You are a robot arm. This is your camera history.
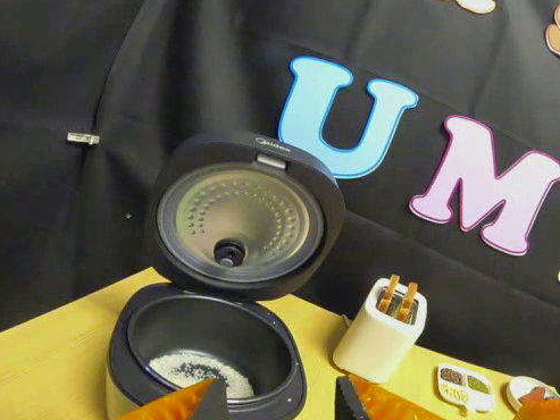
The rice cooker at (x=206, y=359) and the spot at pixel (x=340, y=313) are 0.577 m apart.
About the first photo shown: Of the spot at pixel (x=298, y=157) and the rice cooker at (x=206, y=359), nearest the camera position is the spot at pixel (x=298, y=157).
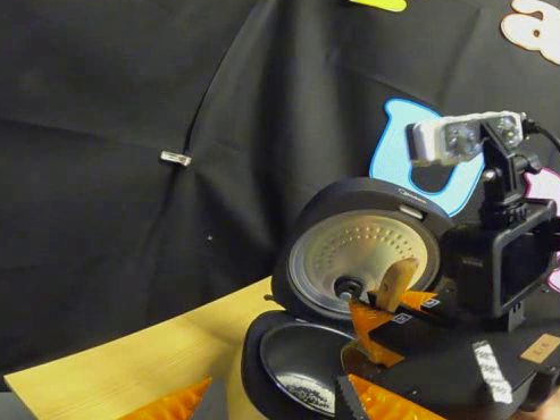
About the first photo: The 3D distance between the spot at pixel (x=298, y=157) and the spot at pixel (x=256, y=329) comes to 0.262 m.
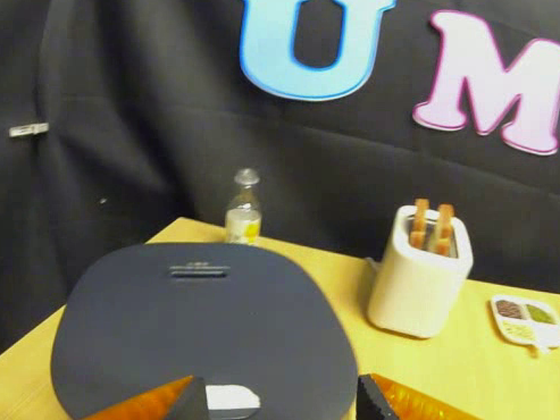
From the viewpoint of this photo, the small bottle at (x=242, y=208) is 0.694 m away.
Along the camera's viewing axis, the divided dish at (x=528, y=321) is 0.546 m out.
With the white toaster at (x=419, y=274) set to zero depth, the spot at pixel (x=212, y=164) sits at 0.348 m.
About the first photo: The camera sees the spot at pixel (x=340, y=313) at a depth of 0.974 m.
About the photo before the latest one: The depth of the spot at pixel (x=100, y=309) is 0.979 m.
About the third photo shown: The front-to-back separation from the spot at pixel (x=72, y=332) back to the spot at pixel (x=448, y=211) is 0.318 m.
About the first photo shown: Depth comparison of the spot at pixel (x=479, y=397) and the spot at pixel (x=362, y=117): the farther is the spot at pixel (x=362, y=117).
